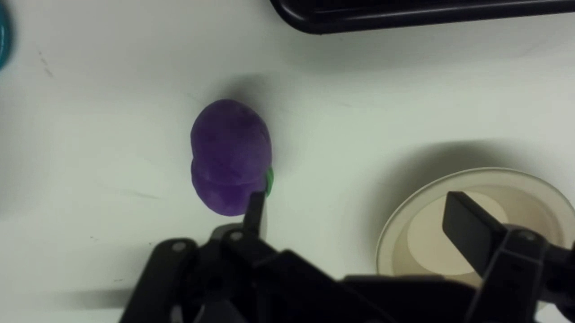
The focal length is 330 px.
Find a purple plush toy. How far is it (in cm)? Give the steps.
Pixel: (232, 173)
Endpoints: (230, 99), (232, 215)
Size in pixels = sqrt((232 - 230)^2 + (215 - 99)^2) = 116 px
Physical size ≈ 8.4 cm
Depth = focal length * physical size / size in pixels = 330 * 8.4 / 116 = 23.9 cm
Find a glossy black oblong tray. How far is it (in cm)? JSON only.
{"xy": [314, 16], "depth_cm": 22.2}
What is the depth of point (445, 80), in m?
0.255
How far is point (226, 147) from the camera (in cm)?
22.0
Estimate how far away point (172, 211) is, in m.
0.313
